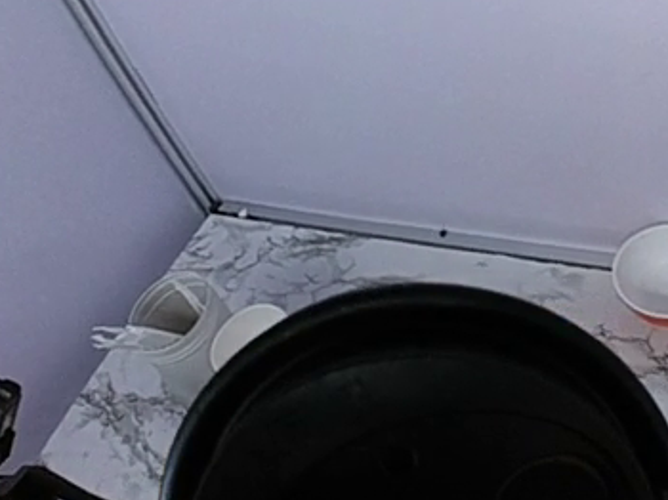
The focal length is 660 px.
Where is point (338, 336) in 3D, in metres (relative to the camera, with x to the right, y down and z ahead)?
(0.001, 0.012, 0.094)

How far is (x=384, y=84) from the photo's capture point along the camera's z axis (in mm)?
688

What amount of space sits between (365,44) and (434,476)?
0.621 metres

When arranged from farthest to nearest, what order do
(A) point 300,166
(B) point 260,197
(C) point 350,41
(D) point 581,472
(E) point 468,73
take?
(B) point 260,197
(A) point 300,166
(C) point 350,41
(E) point 468,73
(D) point 581,472

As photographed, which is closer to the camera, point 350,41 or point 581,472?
point 581,472

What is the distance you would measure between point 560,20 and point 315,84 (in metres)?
0.316

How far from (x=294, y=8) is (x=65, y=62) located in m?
0.395

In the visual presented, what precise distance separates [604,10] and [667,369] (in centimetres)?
33.9

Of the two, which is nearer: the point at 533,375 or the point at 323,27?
the point at 533,375

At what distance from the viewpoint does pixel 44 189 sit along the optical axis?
2.864 feet

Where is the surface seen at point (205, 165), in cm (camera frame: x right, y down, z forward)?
(-20.6, -13.3, 103.2)

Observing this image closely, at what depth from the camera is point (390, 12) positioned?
61.0cm

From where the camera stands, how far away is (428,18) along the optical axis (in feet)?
1.938

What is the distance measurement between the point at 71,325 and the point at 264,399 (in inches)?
36.34

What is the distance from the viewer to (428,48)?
2.035 feet

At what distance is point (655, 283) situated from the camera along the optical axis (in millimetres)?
609

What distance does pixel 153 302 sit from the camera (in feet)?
2.368

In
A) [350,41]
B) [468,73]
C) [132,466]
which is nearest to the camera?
[468,73]

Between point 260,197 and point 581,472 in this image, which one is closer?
point 581,472

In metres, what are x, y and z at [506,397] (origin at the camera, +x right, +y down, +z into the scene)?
(0.024, 0.021, 0.088)

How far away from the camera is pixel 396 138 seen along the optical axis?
747 mm

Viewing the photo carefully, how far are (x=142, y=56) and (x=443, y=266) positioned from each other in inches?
20.34

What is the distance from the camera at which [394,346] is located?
0.092m
